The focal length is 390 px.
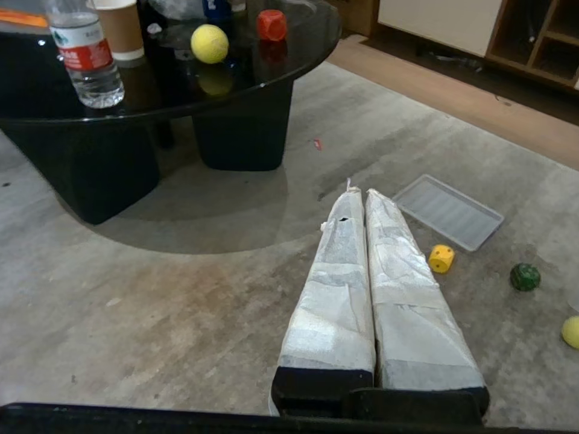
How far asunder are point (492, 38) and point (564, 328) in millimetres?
1268

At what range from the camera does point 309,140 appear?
1328 millimetres

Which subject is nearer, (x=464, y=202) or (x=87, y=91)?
(x=87, y=91)

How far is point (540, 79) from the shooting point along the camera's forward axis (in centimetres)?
160.1

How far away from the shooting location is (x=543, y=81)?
1602 millimetres

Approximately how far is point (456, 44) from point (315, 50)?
1.20 meters

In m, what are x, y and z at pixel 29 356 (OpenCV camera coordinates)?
(-0.509, 0.276, 0.813)

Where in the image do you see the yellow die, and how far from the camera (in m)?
(441, 257), 0.881 m

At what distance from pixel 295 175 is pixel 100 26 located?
2.293 ft

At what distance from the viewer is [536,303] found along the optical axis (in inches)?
33.00

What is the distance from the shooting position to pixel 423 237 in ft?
3.27

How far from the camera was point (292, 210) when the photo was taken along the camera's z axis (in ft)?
3.55

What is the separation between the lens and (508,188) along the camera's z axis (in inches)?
44.45

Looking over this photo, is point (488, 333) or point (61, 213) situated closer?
point (488, 333)

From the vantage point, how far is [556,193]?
110.5 centimetres

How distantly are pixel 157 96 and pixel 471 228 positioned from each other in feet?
2.70

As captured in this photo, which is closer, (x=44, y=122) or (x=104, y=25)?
(x=44, y=122)

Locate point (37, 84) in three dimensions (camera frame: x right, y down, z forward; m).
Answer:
(-0.412, -0.219, 0.684)
